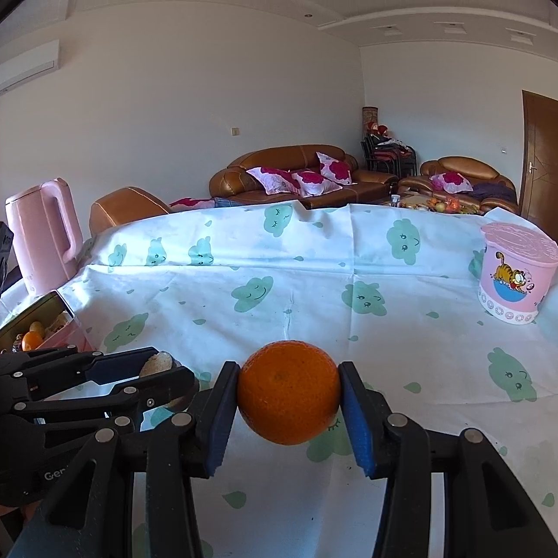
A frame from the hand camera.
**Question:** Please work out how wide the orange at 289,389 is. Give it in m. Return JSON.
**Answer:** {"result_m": 0.041}

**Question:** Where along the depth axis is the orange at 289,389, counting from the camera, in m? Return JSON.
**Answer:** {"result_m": 0.097}

